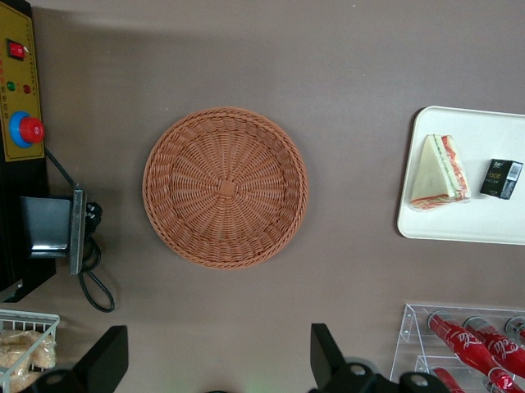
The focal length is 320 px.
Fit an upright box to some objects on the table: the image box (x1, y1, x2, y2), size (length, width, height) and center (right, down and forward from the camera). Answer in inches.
round wicker basket: [143, 107, 308, 269], [11.2, 11.1, 2.3], [-2.6, -0.5, 23.4] in

